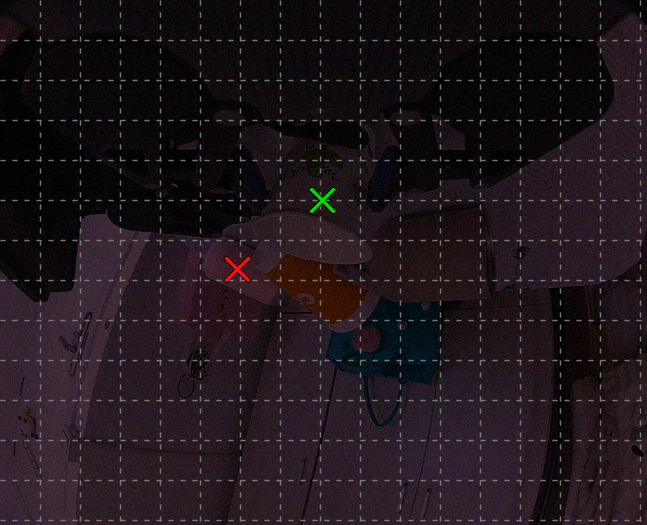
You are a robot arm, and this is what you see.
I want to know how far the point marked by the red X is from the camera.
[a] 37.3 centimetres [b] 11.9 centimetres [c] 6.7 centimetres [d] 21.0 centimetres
[a]
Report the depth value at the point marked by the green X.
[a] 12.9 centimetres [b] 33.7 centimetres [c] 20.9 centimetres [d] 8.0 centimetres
[a]
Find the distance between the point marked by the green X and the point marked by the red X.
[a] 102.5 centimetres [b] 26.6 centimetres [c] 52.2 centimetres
[b]
